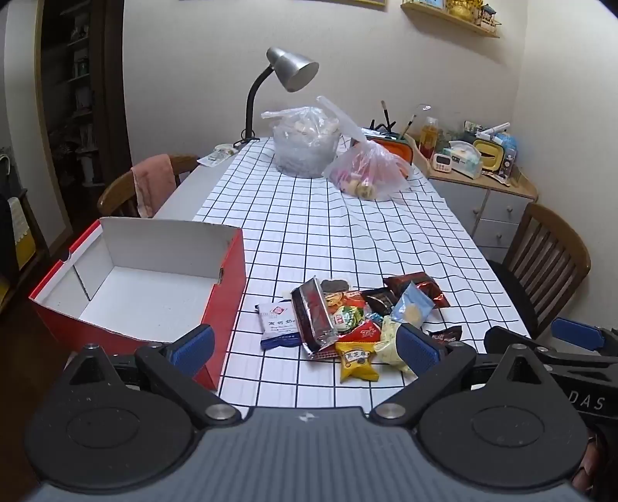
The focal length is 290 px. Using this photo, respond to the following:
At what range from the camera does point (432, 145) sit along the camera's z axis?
0.973 meters

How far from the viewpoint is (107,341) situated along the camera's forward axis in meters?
0.259

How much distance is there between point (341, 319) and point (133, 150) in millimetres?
1312

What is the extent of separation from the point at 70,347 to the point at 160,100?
1.123 m

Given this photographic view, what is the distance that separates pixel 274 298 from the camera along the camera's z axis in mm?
457

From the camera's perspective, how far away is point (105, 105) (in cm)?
191.8

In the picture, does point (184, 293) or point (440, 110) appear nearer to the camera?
point (184, 293)

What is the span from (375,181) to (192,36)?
0.962 metres

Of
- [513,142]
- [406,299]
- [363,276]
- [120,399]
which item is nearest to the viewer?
[120,399]

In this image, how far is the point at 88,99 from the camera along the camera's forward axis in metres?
2.041

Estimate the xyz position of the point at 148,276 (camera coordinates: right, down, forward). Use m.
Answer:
(-0.284, 0.035, 0.464)

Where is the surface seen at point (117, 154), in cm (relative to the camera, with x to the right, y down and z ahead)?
(-188.9, -102.7, 231.8)

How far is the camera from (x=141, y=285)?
1.459 ft

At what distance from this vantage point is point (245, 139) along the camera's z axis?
1.017 metres

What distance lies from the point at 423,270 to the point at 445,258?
0.080m

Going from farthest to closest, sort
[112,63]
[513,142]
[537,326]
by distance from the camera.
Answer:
[112,63], [513,142], [537,326]

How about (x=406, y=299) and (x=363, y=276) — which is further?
(x=363, y=276)

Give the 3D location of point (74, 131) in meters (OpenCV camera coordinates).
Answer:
(-2.688, -1.457, 2.298)

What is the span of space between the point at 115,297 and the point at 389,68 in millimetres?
1209

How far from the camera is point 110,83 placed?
73.09 inches

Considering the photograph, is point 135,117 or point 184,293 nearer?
point 184,293

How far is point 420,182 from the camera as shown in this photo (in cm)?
89.2

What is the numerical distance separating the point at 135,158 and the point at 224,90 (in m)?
0.557
